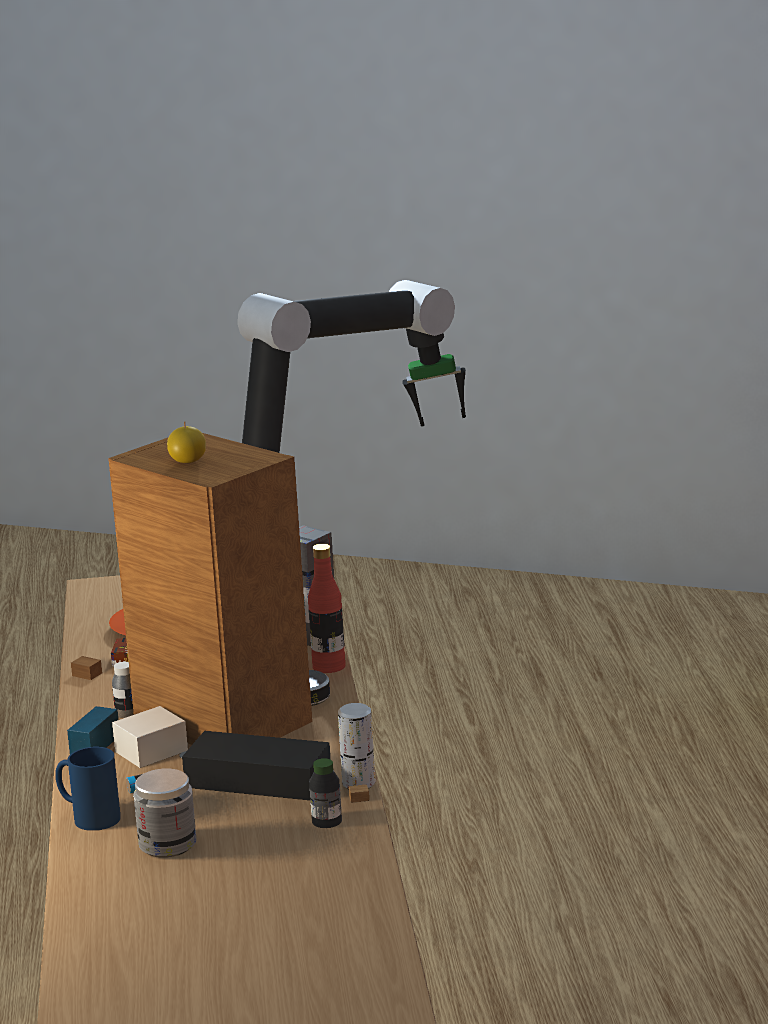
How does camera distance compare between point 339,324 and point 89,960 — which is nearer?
point 89,960

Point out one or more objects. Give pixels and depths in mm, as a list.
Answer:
- block (93, 729): 3632 mm
- jar (164, 813): 3282 mm

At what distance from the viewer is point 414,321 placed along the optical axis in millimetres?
4265

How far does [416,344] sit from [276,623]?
0.90 metres

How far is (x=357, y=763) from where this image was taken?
136.40 inches

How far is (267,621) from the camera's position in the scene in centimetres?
360.3

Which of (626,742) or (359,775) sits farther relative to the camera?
(626,742)

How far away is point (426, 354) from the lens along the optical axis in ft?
14.24

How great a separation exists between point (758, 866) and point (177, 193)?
287.9cm

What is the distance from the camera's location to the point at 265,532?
3557 mm

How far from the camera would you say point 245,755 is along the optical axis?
3499 mm

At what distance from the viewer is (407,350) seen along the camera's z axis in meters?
6.57

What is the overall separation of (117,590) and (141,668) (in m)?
0.66

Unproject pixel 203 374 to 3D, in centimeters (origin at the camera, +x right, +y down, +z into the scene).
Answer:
(-56.5, -43.0, 684.6)

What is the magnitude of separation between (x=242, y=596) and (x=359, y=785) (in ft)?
1.19

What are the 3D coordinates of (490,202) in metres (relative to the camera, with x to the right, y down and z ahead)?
(0.307, -0.893, 6.313)

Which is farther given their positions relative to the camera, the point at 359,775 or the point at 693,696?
the point at 693,696

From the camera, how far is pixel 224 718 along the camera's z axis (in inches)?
141.35
